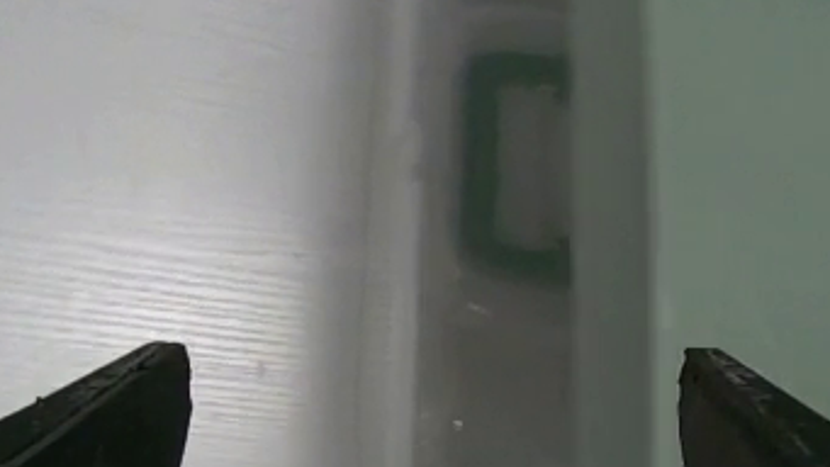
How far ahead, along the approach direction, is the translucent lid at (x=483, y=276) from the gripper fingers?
7.7 inches from the fingertips.
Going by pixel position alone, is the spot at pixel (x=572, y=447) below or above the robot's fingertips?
In the photo, the spot at pixel (x=572, y=447) is below the robot's fingertips.
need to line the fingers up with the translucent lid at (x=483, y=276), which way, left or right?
Right!
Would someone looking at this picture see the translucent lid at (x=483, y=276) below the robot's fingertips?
No.
